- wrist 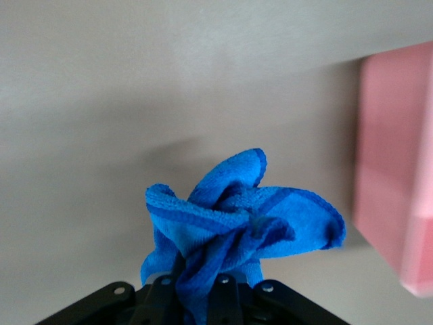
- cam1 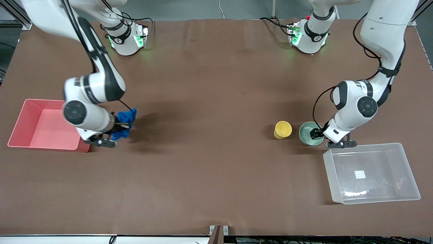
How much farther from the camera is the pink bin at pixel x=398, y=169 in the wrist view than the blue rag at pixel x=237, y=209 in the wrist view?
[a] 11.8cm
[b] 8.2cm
a
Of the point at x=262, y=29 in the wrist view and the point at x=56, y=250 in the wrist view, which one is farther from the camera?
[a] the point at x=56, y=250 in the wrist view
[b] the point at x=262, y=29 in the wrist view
a
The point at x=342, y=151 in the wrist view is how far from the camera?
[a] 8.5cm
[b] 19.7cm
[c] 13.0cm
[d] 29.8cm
d
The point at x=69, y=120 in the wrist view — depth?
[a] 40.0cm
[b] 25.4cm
b
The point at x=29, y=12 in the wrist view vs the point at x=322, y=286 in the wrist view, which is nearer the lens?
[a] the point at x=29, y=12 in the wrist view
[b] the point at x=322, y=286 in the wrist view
a
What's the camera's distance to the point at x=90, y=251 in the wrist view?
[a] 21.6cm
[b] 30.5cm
b
